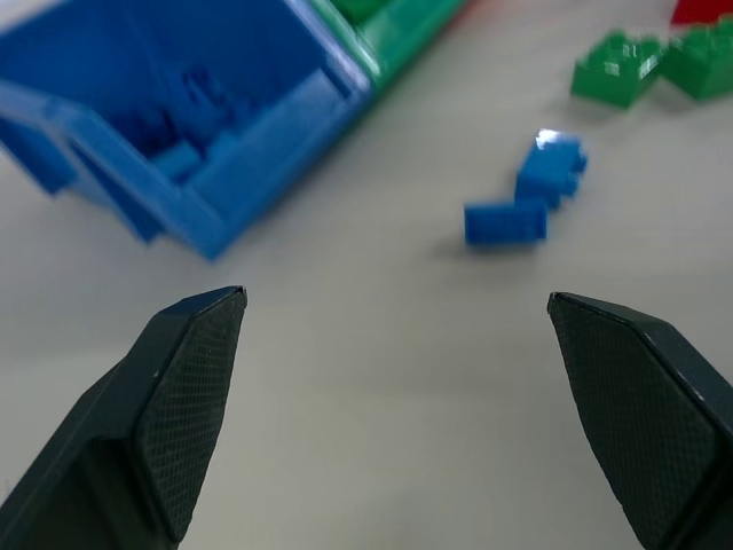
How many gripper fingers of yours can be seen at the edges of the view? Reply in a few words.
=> Two gripper fingers
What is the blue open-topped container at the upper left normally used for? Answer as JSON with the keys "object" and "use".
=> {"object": "blue bin", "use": "storing and sorting small items"}
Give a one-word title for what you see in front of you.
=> Bricks
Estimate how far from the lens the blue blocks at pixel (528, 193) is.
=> 7.3 inches
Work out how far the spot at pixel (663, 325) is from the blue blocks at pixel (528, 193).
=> 4.8 inches
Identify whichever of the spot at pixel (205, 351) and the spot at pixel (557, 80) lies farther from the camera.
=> the spot at pixel (557, 80)
